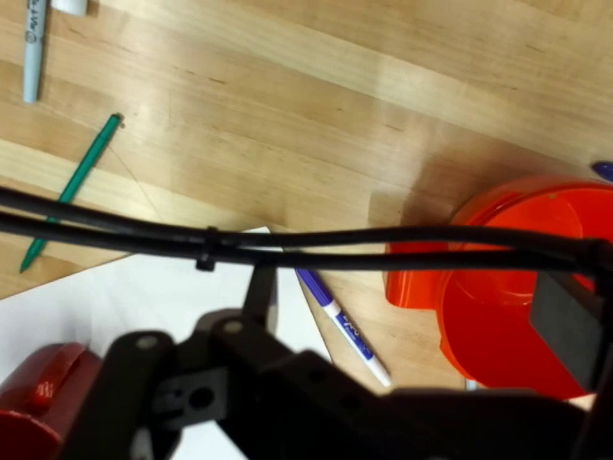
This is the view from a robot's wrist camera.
The spot at (188, 417) lies at roughly 0.112 m from the camera.
The spot at (122, 348) lies at roughly 0.105 m from the camera.
The spot at (332, 331) lies at roughly 0.371 m from the camera.
The spot at (310, 180) lies at roughly 0.329 m from the camera.
